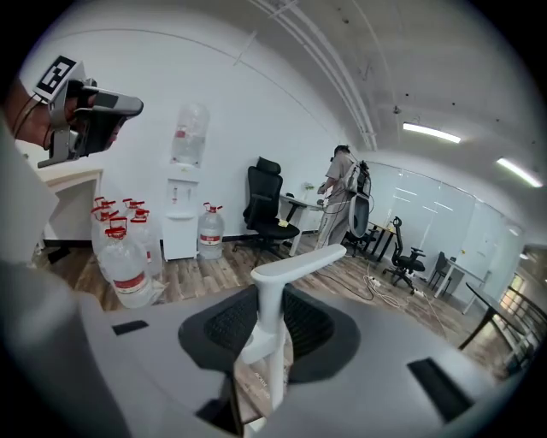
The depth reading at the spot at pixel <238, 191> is 1.45 metres.
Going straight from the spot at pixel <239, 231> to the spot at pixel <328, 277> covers 1.26 metres.
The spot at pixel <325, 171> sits 2.42 metres from the camera.
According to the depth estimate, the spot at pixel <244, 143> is 1.27 metres from the camera.
